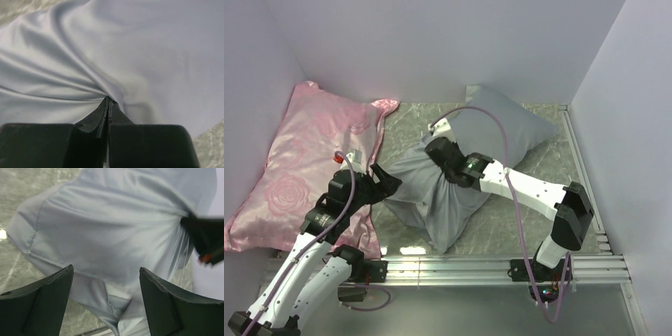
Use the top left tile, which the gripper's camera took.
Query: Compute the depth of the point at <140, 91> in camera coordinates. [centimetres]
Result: Roughly 21.8 cm.
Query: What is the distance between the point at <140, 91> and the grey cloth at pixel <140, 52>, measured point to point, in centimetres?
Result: Looks like 6.4 cm.
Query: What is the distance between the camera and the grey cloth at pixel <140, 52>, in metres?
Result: Maybe 0.226 m.
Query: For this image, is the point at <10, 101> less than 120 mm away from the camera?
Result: No
